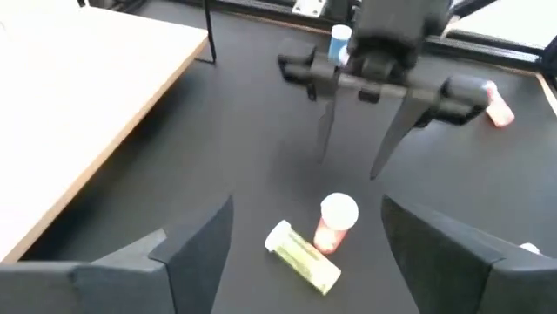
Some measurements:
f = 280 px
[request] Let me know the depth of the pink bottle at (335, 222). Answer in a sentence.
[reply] Relative to the camera, the pink bottle at (335, 222) sits at a depth of 21 centimetres.
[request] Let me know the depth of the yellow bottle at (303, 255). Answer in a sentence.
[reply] The camera is separated from the yellow bottle at (303, 255) by 23 centimetres.
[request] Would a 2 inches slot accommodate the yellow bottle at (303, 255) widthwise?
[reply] Yes.
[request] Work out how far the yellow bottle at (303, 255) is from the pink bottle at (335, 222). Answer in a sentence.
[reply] The yellow bottle at (303, 255) and the pink bottle at (335, 222) sit about 5 centimetres from each other.
